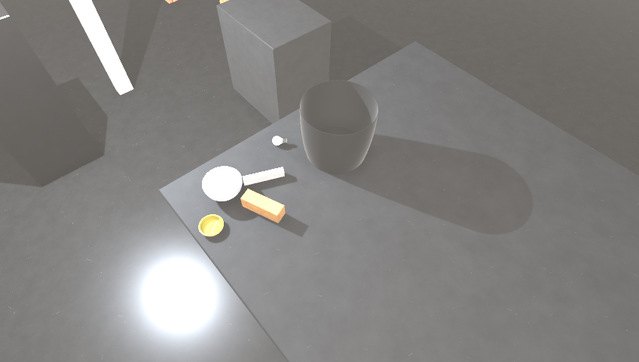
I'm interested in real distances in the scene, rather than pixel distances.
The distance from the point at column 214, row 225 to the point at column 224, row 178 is 15.1 cm.
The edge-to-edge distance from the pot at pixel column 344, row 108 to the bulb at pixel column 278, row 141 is 5.5 cm.
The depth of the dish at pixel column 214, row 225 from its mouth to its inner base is 1.0 cm.
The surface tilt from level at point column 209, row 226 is 0 deg.
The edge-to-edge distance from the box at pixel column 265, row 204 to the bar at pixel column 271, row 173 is 4.2 cm.
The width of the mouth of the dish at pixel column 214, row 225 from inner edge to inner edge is 5.7 cm.
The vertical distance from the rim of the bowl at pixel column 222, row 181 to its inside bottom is 4.2 cm.
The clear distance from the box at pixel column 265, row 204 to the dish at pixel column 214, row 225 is 6.5 cm.
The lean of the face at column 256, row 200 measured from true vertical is 89 deg.
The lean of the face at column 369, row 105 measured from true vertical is 1 deg.
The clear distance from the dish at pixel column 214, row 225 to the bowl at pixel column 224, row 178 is 3.7 cm.
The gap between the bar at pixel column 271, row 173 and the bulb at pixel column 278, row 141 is 9.7 cm.
